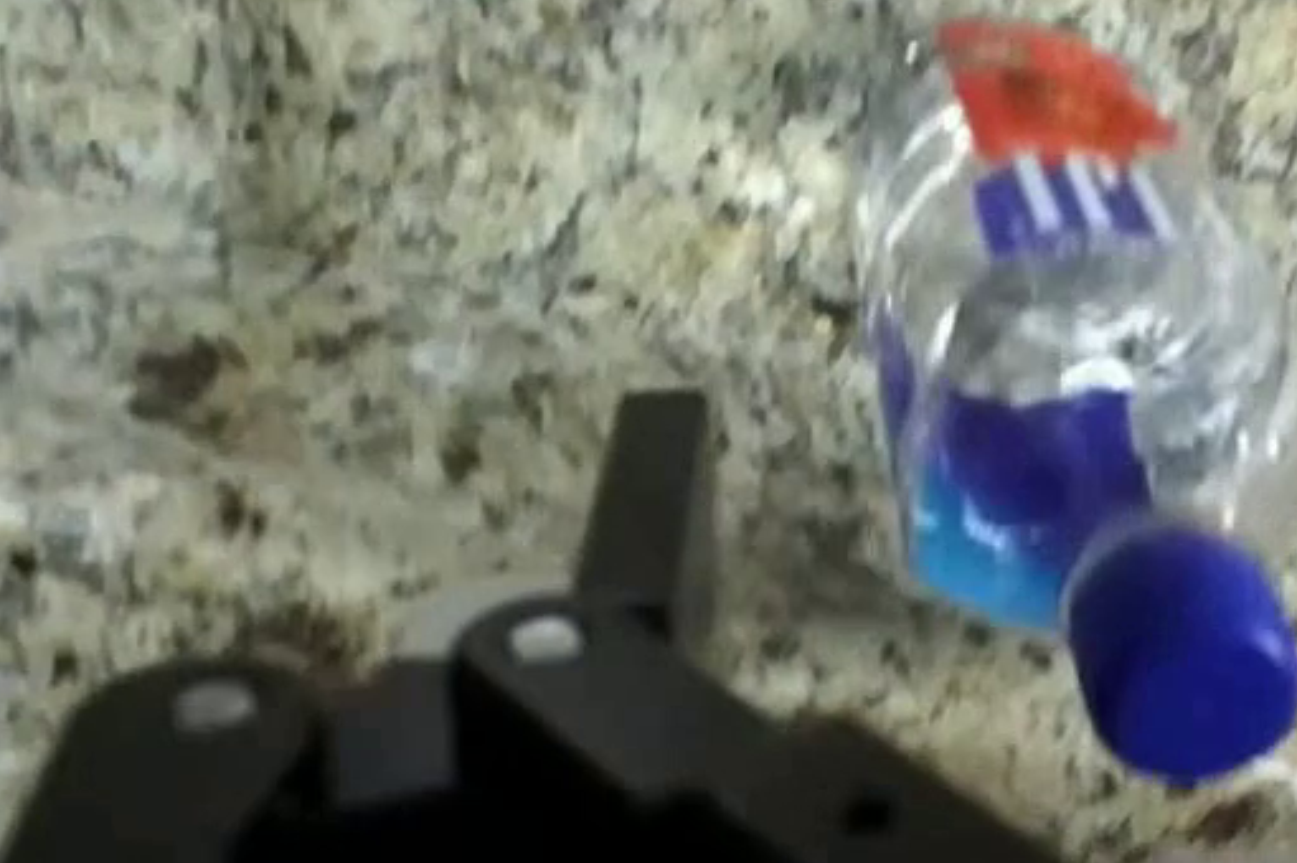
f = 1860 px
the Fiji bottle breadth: 68 millimeters
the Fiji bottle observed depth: 291 millimeters
